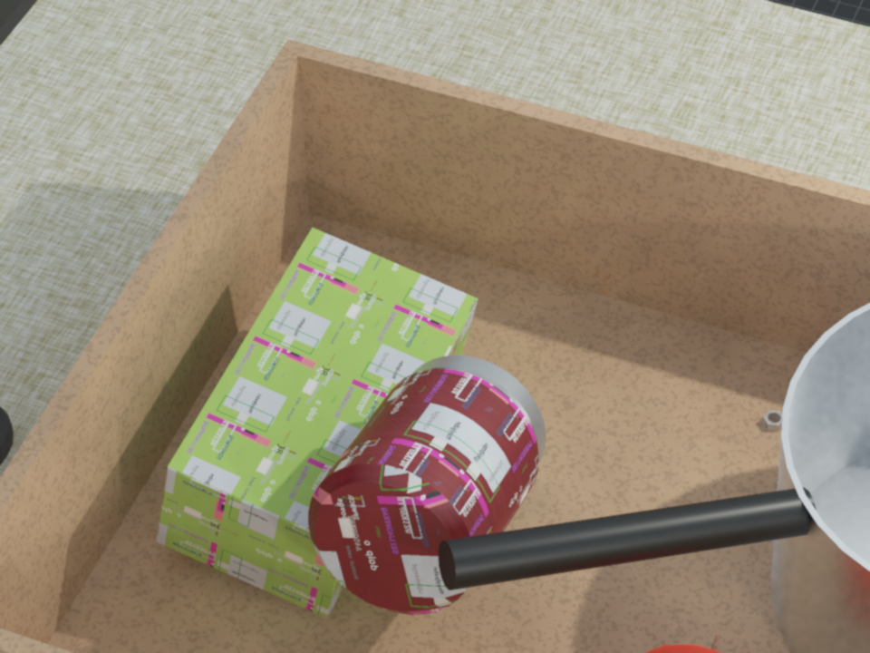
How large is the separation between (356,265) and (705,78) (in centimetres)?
30.4

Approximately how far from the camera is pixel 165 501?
130.0 centimetres

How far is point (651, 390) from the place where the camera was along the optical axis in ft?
4.63

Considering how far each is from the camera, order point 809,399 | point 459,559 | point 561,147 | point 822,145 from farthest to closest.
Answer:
point 822,145 > point 561,147 > point 809,399 > point 459,559

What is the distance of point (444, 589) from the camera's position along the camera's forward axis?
3.972ft

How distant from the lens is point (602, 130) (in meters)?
1.38

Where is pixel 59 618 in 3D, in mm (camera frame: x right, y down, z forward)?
(-181, 141, 1317)

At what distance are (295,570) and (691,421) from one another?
0.23 meters

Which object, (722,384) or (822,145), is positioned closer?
(722,384)

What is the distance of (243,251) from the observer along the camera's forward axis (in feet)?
4.66

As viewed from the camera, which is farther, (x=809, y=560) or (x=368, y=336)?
(x=368, y=336)

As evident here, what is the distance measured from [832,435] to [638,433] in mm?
105

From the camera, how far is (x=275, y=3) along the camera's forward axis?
1.63 m

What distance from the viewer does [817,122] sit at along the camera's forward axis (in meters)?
1.55

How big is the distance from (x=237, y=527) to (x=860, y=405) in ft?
1.02

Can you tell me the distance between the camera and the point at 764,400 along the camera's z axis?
140.6 centimetres

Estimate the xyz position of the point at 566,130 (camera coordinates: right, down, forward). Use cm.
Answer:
(6.7, -9.9, 137.9)

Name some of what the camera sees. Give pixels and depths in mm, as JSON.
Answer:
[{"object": "box", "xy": [301, 412], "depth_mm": 1311}, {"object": "nut", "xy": [770, 424], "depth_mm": 1388}]
